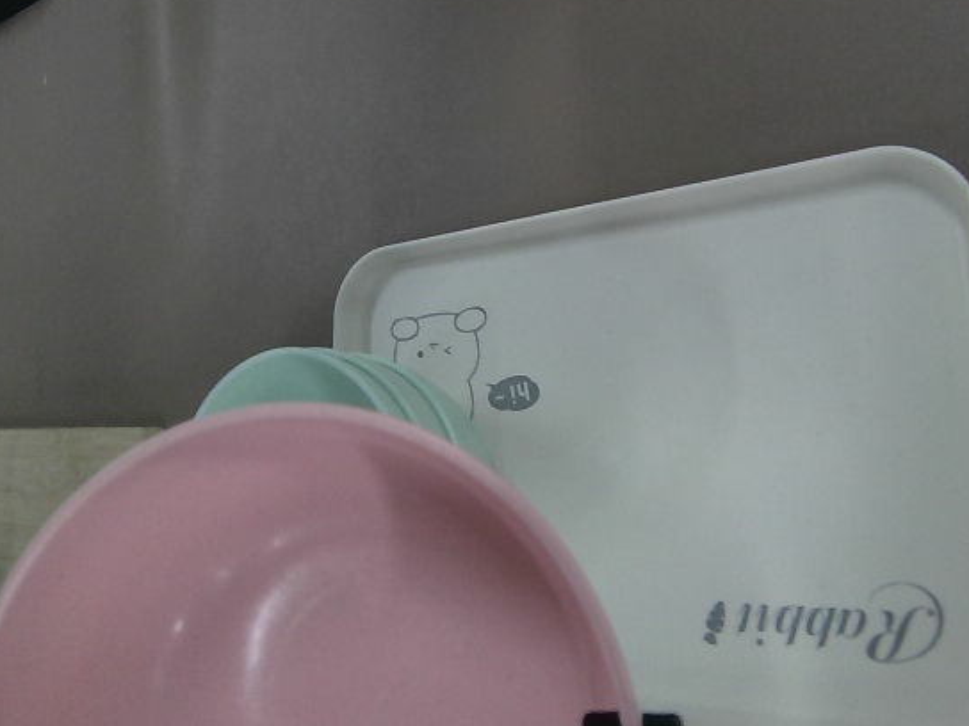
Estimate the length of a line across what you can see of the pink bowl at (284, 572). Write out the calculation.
Actual span: about 13.2 cm
Edge pixels: (13, 572), (579, 572)
Span in the image = 579 - 13 = 566 px
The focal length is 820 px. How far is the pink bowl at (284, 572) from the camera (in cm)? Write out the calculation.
Depth = focal length * actual span / span in the image = 820 * 13.2 / 566 = 19.1 cm
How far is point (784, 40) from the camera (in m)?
0.345
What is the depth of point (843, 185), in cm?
32.2
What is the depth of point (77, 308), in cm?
57.6
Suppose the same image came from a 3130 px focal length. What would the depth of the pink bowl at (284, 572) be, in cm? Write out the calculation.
Depth = focal length * actual span / span in the image = 3130 * 13.2 / 566 = 73.0 cm
